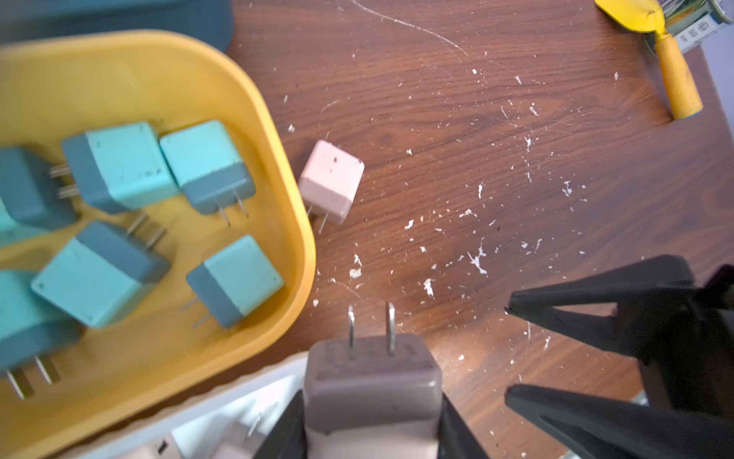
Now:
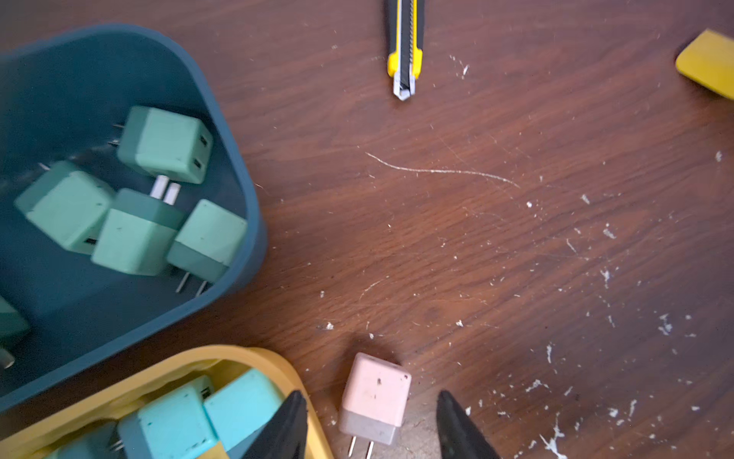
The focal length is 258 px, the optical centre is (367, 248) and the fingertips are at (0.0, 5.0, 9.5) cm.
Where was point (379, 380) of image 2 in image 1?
[335, 159]
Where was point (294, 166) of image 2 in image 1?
out of view
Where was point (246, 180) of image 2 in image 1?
out of view
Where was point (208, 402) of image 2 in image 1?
[165, 139]
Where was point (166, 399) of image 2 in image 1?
[117, 128]
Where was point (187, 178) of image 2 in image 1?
out of view
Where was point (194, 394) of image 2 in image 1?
[150, 130]
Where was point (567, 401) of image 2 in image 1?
[490, 230]
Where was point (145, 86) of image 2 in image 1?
out of view
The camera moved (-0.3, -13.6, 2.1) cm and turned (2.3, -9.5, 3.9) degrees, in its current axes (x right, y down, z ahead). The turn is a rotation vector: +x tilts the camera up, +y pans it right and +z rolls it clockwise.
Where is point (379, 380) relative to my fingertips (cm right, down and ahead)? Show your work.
Match in image 1: (335, 159)
Lens distortion: small
With the camera's turn undone = (335, 159) rotated by (-2.3, 9.5, -3.9) degrees = (373, 172)
Parallax in y = 172 - 380 = -208 px
Pixels from centre = 172 - 248 = -76 px
Depth = (focal length · move down - pixels from centre · move ahead) / parallax = (258 · (-13.6) - (-76) · 2.1) / (-208) = (-3508.8 - (-159.6)) / (-208) = -3349.2 / (-208) = 16.1 cm
Right of the camera ≈ 0.7 cm
Down from the camera ≈ 7.7 cm
From the fingertips = (right, down, depth) - fingertips = (0.7, 7.7, 16.1) - (0.0, 5.0, 9.5) = (0.7, 2.7, 6.6) cm
Between the fingers? no
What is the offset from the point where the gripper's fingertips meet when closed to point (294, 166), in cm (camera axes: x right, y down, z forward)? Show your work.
Match in image 1: out of view, so can't triangulate
Estimated depth ≈ 21.6 cm
Right of the camera ≈ -6.1 cm
Down from the camera ≈ -6.4 cm
From the fingertips = (right, down, depth) - fingertips = (-6.1, -6.4, 21.6) - (0.0, 5.0, 9.5) = (-6.1, -11.4, 12.1) cm
Between the fingers? no
